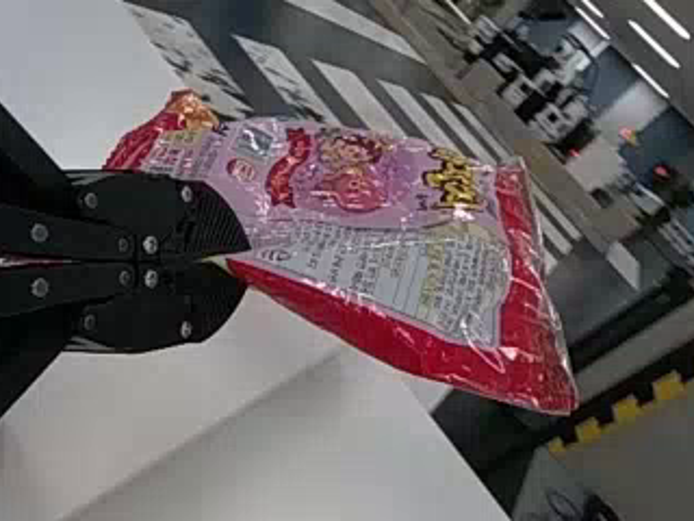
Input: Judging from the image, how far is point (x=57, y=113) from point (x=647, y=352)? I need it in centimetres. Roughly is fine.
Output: 222 centimetres.
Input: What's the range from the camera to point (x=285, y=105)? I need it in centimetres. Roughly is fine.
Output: 262 centimetres.
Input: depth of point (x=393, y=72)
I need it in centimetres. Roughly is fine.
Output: 474 centimetres.
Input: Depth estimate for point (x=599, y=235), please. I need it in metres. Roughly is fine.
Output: 5.75 metres.
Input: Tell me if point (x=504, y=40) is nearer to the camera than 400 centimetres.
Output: No.
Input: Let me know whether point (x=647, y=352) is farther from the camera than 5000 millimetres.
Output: No.
